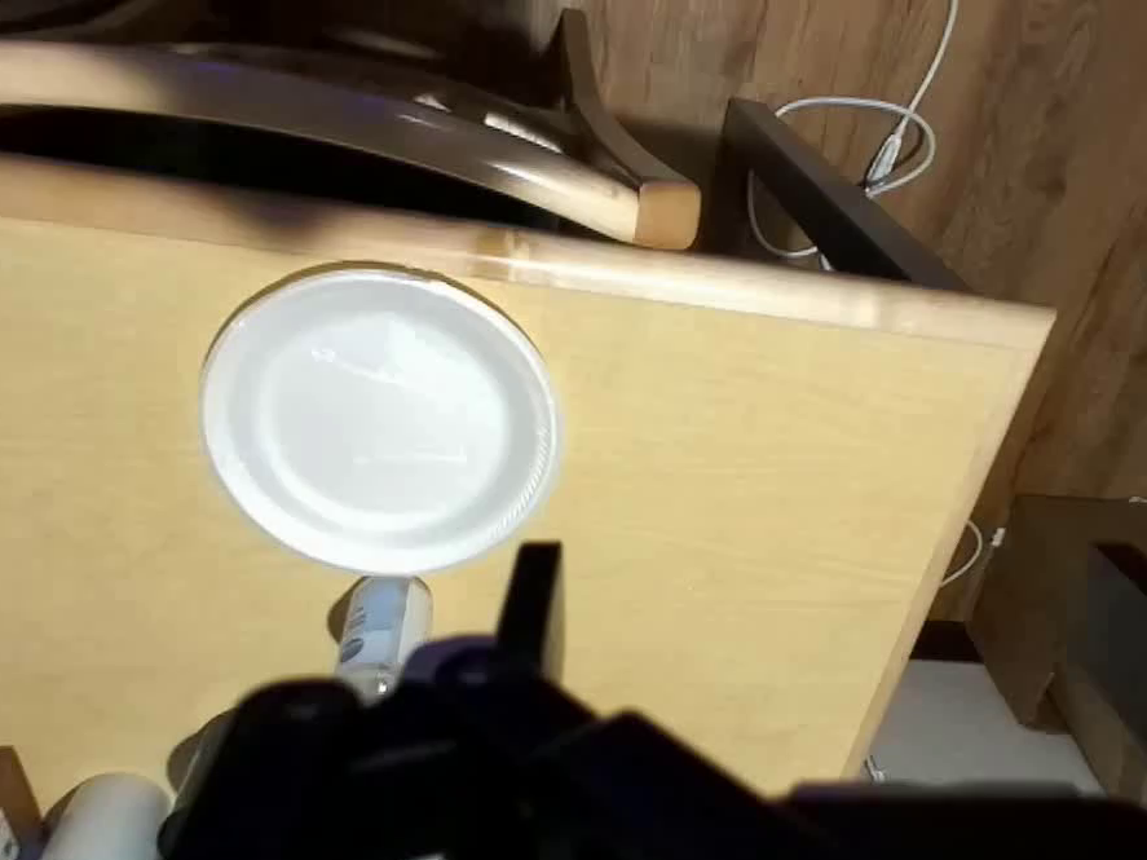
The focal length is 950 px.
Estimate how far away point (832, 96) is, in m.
1.32
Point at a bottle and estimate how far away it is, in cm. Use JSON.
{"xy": [383, 625], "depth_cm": 62.6}
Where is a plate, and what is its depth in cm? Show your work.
Position in the image: (379, 417)
Endpoints: (199, 421), (560, 421)
Span in the image = 560 − 199 = 361 px
Physical span ≈ 22.2 cm
Depth = focal length × physical span ÷ span in the image = 950 × 22.2 ÷ 361 = 58.4 cm
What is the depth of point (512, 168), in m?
0.44
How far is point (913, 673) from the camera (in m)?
1.80
